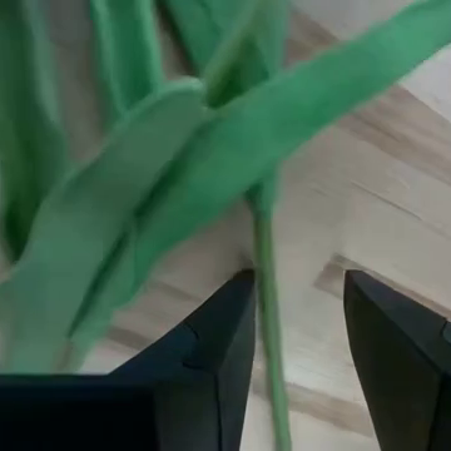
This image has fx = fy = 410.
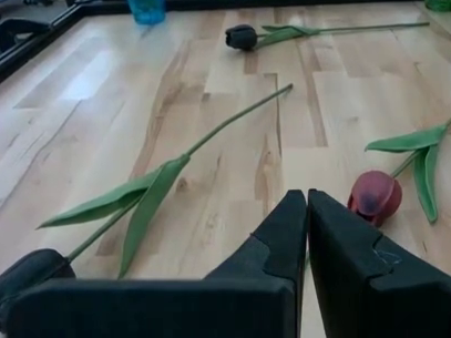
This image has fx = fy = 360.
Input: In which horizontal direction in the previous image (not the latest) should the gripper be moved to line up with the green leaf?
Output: left
